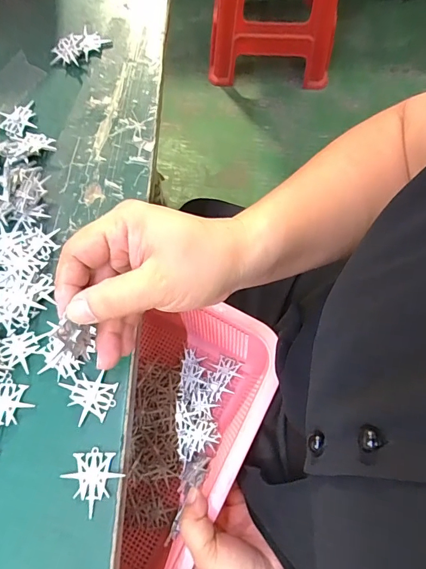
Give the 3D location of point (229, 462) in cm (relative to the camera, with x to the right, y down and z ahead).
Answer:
(1.3, 14.9, 32.0)

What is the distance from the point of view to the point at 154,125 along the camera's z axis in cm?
36.6

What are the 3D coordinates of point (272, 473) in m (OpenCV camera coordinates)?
(0.048, 0.156, 0.316)

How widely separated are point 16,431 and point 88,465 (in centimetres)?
6.0

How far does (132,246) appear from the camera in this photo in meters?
0.219

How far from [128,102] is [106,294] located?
0.244m

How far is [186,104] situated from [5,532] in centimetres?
127.0

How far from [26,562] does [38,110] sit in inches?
14.55

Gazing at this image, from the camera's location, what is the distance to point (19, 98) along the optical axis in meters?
0.379

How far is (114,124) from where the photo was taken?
0.365m

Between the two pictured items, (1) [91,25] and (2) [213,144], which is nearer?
(1) [91,25]

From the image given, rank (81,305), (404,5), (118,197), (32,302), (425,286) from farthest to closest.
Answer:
(404,5) > (118,197) > (32,302) > (81,305) > (425,286)

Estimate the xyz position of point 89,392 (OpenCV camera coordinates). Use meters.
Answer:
(-0.090, 0.079, 0.279)

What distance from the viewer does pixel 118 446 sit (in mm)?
270

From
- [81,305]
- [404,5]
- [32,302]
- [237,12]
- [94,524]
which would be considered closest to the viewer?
[81,305]

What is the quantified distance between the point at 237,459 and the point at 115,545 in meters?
0.111

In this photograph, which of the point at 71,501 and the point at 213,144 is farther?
the point at 213,144

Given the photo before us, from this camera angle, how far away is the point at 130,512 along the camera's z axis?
380 mm

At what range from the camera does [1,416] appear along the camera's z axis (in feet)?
0.897

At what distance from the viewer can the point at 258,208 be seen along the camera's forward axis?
0.264 meters

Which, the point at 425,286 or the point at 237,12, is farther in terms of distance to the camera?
the point at 237,12

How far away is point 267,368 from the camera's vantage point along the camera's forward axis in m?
0.343

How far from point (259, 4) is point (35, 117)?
1.426 metres
